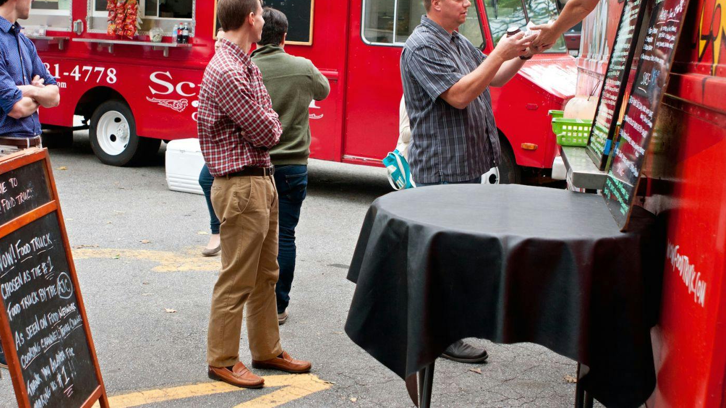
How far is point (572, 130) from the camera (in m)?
3.97
